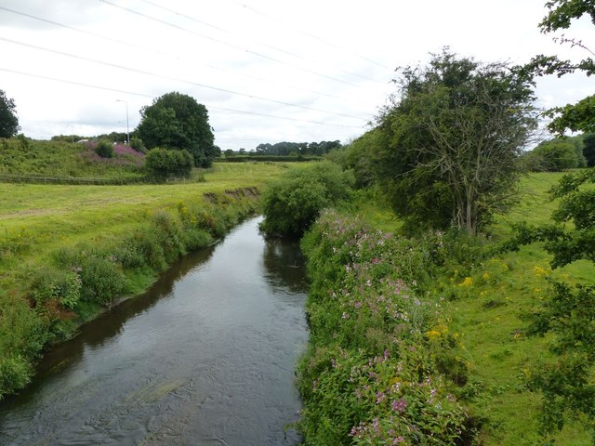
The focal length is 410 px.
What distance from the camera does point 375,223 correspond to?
27.8 metres

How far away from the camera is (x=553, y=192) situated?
6039 mm

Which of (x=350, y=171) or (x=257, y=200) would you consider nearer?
(x=350, y=171)

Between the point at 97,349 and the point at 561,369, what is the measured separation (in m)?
14.6

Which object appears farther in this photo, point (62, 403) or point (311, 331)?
point (311, 331)

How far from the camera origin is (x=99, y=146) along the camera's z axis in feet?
193

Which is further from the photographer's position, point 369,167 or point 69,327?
point 369,167

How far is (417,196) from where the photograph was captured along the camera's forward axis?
2008 centimetres

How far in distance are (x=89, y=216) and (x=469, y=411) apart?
2370 cm

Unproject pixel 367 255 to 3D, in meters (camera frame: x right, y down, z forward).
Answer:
(2.94, 1.35, 17.09)

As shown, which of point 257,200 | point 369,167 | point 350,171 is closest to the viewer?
point 369,167

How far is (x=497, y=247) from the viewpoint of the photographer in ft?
19.7

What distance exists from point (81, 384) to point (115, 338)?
3.25 m

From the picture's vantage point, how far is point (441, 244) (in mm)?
17312

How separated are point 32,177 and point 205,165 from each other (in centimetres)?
3692

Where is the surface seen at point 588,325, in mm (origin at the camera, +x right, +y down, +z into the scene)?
(3654, 1288, 5109)

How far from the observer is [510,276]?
14.7m

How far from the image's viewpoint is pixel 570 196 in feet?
18.4

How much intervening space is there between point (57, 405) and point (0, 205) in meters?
22.7

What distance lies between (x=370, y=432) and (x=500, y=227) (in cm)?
1964

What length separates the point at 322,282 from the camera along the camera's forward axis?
730 inches

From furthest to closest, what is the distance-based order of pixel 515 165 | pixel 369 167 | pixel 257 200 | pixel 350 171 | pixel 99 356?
pixel 257 200, pixel 350 171, pixel 369 167, pixel 515 165, pixel 99 356

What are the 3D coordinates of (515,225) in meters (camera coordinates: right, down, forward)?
(3.05, 0.03, 5.70)
